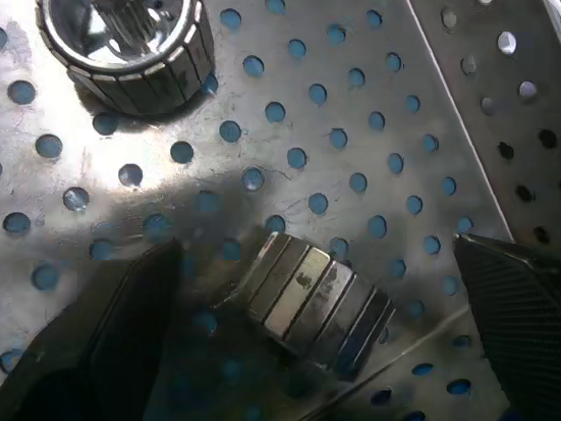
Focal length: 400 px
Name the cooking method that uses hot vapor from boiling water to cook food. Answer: Steaming
Not the pixel distance, the real one: how far is the tipped metal roller at (317, 301) from the point at (137, 132)? Answer: The tipped metal roller at (317, 301) and the point at (137, 132) sit about 65mm from each other.
From this vantage point, how far off is the tipped metal roller at (317, 301)? Answer: From where the picture was taken, the tipped metal roller at (317, 301) is about 98mm away.
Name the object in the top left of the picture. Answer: A ridged metal cylinder with an open top
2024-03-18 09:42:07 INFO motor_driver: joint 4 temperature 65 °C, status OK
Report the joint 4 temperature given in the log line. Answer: 65 °C
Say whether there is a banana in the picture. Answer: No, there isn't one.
Of the point at (158, 271) and the point at (283, 89), which lies nearer to the camera? Answer: Comparing the point at (158, 271) and the point at (283, 89), the smaller distance from the camera belongs to the point at (158, 271).
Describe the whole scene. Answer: Two ridged metal cylindrical parts are in a metal tray or bin perforated with round holes. One part stands near the top left with its open end showing, while the other lies tipped over near the bottom center. Dark gripper fingers reach in from the left and right sides.
